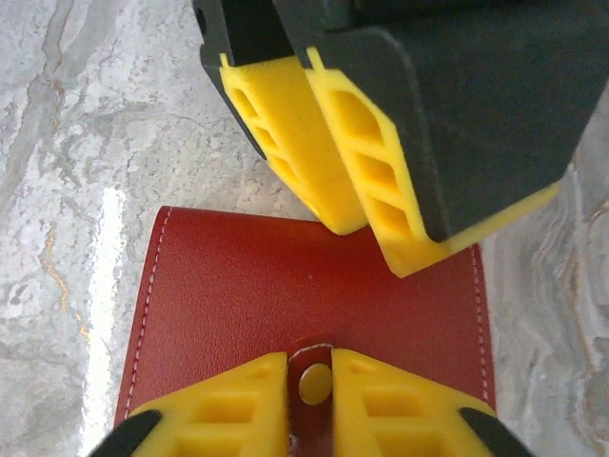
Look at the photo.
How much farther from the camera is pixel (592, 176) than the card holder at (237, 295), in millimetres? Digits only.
41

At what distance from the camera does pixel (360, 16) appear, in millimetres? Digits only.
46

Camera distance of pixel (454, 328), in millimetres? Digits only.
110

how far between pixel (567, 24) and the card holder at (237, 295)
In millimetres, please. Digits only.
92

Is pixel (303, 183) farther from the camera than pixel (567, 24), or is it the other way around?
pixel (303, 183)

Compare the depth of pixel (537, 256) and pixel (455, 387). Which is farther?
pixel (537, 256)

